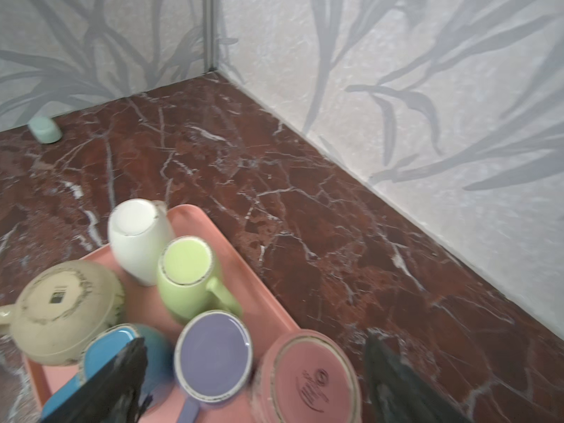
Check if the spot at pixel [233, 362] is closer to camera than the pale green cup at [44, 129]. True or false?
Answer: true
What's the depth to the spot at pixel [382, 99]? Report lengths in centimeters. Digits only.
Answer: 48.6
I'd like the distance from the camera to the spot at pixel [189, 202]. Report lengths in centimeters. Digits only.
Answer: 41.8
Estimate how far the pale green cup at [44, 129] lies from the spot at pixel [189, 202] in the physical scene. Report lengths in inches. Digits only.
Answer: 12.2
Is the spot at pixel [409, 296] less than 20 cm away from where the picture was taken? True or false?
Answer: false
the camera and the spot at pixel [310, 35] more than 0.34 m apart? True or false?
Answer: true
